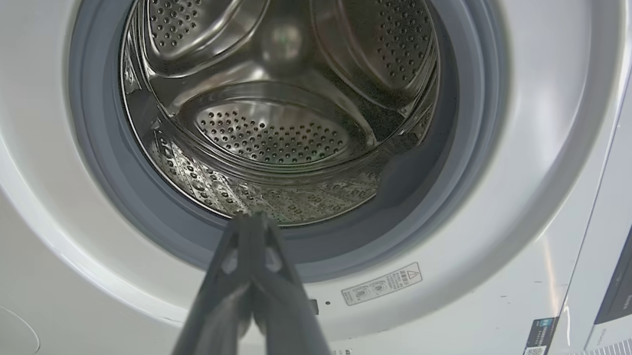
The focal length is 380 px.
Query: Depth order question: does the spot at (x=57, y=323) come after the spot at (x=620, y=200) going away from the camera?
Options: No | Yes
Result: Yes
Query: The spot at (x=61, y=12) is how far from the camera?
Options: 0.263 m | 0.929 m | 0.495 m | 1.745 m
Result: 0.263 m
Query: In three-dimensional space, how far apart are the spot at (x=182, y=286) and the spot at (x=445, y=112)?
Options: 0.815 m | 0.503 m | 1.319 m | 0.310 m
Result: 0.310 m
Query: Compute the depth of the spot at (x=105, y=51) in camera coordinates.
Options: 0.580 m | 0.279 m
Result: 0.279 m
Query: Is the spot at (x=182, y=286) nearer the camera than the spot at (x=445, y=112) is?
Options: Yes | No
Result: No
